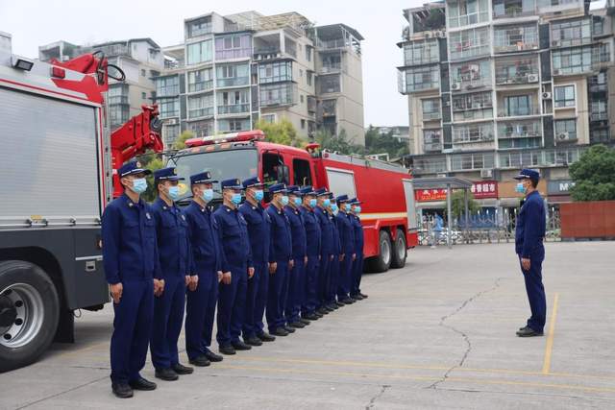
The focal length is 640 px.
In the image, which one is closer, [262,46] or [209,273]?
[209,273]

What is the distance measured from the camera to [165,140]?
65.6m

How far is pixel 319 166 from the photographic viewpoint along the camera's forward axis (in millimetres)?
13477

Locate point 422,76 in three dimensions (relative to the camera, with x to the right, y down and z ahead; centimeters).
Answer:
(1006, -1128, 5606)

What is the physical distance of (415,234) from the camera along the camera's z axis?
18766 mm

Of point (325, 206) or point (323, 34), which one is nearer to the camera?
point (325, 206)

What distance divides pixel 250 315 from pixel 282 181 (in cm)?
439

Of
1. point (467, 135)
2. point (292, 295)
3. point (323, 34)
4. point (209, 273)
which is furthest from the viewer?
point (323, 34)

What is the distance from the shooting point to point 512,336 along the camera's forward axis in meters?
7.40

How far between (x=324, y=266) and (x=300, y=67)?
54606mm

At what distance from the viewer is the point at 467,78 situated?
53906 millimetres

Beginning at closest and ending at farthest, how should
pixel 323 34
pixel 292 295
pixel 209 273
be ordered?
pixel 209 273 → pixel 292 295 → pixel 323 34

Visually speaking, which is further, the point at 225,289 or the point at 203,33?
the point at 203,33

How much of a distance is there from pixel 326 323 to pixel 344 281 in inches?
72.2

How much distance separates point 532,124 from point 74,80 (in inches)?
1961

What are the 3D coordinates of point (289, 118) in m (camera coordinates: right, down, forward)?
(-1.66, -8.05, 59.59)

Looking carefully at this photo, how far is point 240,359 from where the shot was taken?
21.6 ft

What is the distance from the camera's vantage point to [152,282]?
5445 mm

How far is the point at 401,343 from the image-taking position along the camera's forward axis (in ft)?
23.5

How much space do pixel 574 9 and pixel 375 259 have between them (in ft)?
150

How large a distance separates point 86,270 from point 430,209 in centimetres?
4642

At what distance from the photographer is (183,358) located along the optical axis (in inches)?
264

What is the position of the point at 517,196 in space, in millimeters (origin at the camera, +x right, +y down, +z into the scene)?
(16733, -689, 51000)
